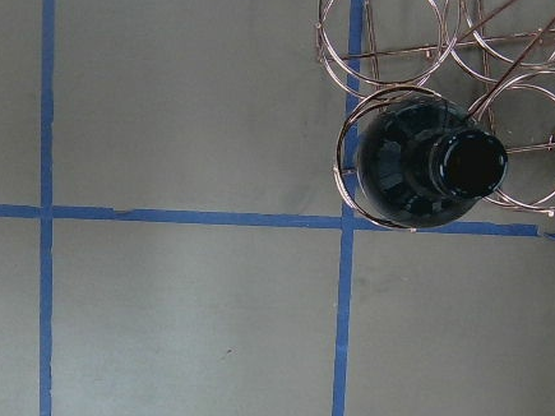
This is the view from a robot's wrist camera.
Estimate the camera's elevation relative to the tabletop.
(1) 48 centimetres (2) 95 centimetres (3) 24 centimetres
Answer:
1
